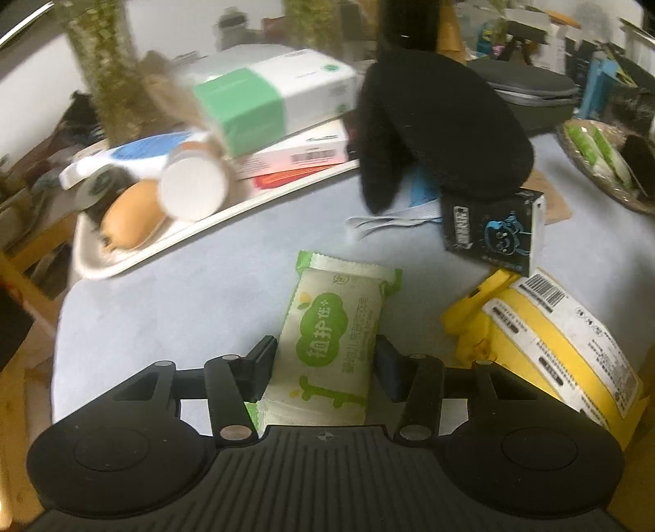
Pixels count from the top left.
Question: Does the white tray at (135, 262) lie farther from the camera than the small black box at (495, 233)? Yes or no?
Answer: yes

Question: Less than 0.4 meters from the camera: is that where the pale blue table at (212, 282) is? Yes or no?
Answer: yes

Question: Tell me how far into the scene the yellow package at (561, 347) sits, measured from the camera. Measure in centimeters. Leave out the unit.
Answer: 12.1

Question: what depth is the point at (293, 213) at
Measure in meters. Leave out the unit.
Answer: 0.241

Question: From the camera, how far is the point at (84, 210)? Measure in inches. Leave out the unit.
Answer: 8.4

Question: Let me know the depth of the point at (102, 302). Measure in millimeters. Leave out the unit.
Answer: 202

